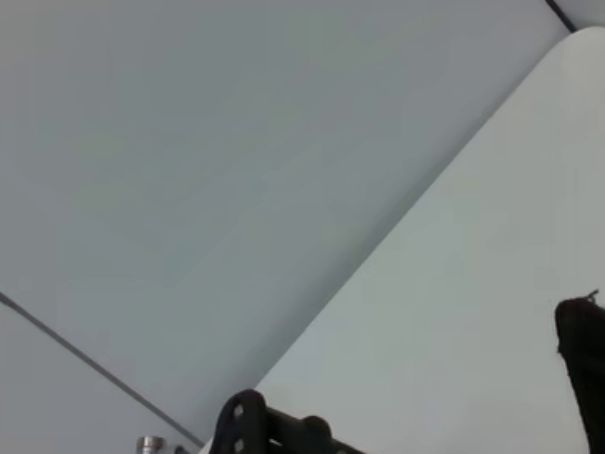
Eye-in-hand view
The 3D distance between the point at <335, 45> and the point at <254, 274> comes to 167 millimeters.
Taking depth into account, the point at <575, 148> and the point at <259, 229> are 215 millimeters apart.
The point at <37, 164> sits 620 millimeters from the camera.
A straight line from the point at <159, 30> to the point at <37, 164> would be 113 millimeters long.
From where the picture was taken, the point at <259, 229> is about 690 millimeters away.
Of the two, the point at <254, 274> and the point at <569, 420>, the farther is the point at <254, 274>.
